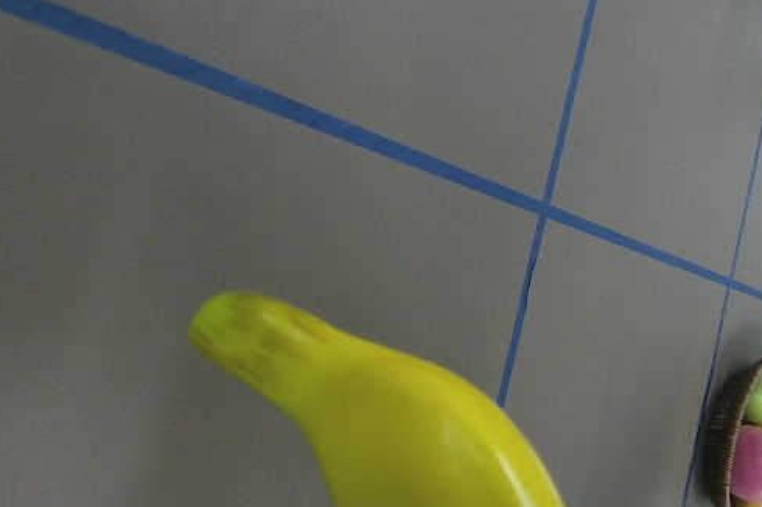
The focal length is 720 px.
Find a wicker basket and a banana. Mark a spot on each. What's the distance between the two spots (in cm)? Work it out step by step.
Wicker basket: pixel (728, 411), depth ≈ 83.2 cm
Banana: pixel (448, 504), depth ≈ 12.7 cm
Offset in the image plane ≈ 37.3 cm
Depth offset = 83.2 - 12.7 = 70.5 cm
Total distance = √(offset in the image plane² + depth offset²) = √(37.3² + 70.5²) = 79.8 cm
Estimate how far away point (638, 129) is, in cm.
62.0
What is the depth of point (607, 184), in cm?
59.5
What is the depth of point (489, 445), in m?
0.132
